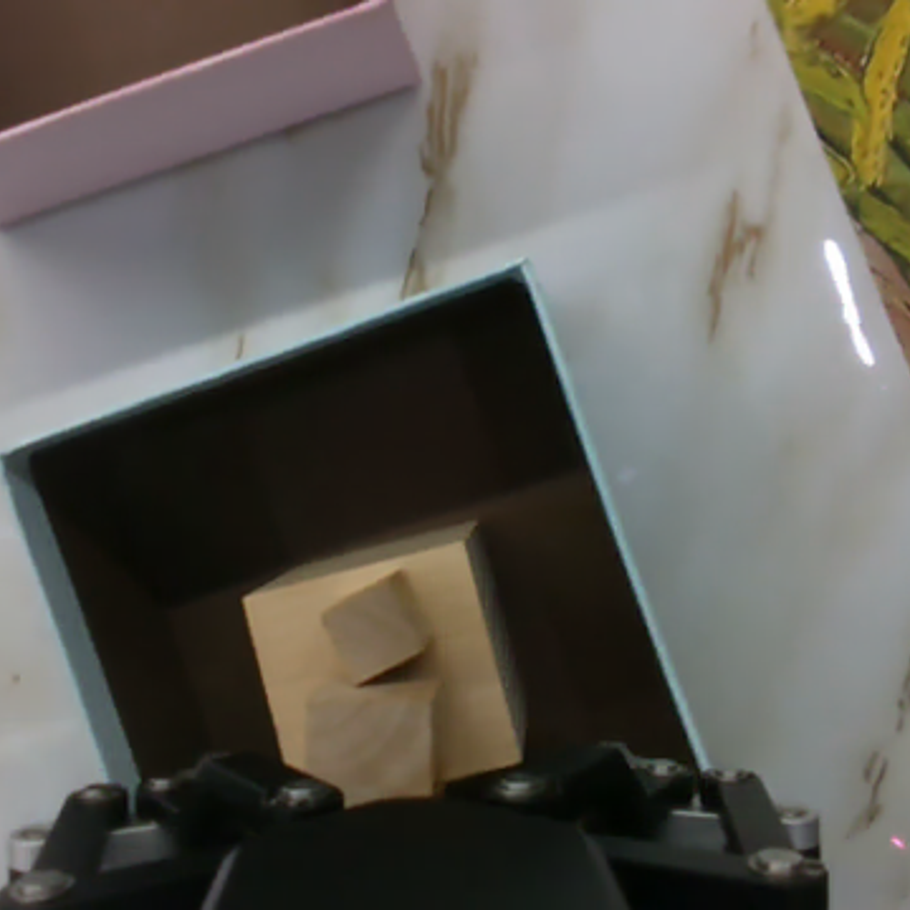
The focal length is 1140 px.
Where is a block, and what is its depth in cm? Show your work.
Pixel: (372, 671)
Edge pixels: (335, 650), (418, 608)
Size in the image = √((418 − 335)² + (650 − 608)²) = 93 px
Real size ≈ 2.3 cm
Distance from the camera = focal length × real size / size in the image = 1140 × 2.3 / 93 = 28.2 cm
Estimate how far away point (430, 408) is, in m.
0.346
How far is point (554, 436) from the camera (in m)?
0.343
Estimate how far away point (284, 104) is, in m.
0.327
